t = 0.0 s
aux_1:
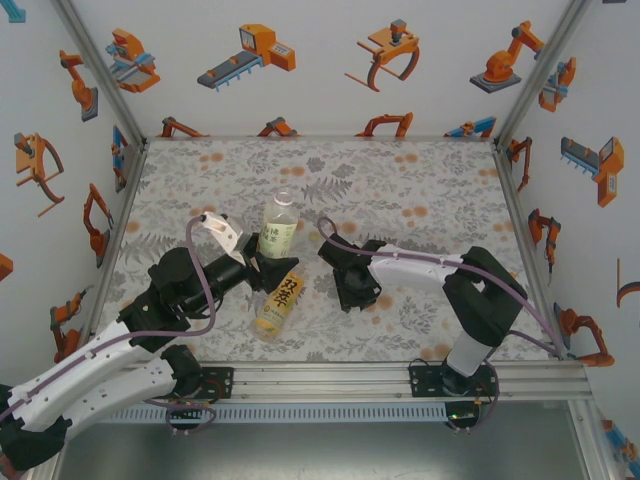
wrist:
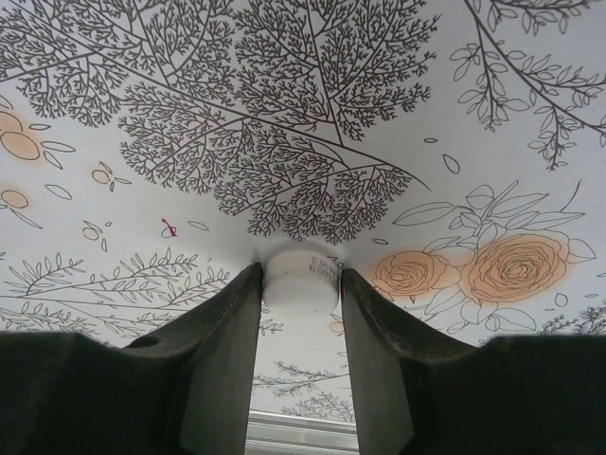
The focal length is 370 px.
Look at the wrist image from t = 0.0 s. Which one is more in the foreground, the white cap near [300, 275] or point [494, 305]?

white cap near [300, 275]

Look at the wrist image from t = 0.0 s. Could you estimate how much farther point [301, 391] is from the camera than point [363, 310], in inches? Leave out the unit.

4.5

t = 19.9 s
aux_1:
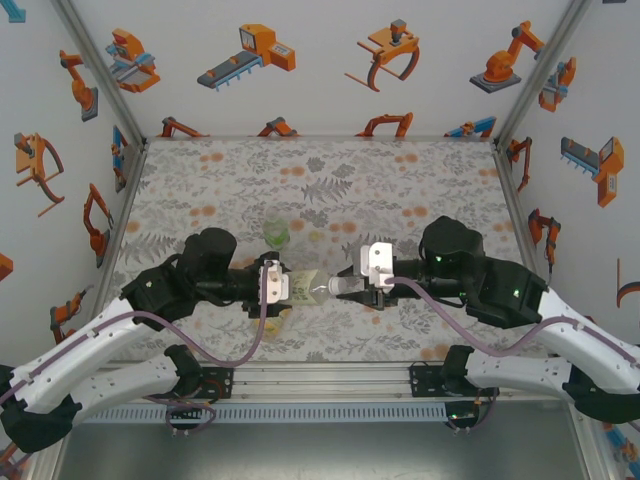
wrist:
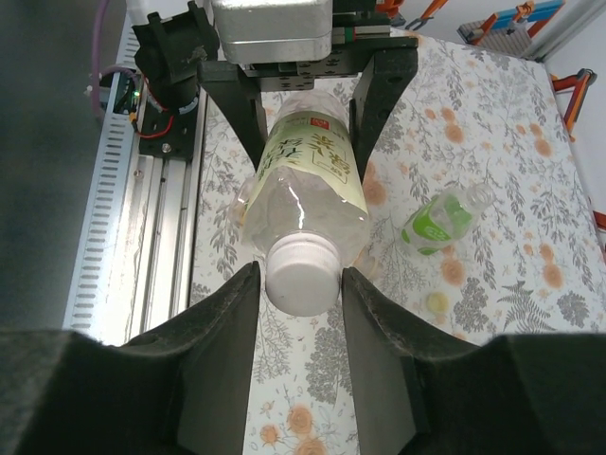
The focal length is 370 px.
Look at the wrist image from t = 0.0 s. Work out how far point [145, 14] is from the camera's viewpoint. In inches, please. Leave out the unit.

3.6

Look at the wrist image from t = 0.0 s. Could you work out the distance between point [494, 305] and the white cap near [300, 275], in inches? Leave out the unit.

3.4

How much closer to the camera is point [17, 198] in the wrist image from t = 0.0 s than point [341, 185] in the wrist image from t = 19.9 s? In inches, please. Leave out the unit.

1.9

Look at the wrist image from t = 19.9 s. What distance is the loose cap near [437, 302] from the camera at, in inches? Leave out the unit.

21.3

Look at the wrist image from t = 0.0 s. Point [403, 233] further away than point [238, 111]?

Yes

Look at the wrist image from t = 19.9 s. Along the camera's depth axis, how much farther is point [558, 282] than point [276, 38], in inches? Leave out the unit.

18.7

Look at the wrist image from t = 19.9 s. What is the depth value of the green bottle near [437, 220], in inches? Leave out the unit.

18.4

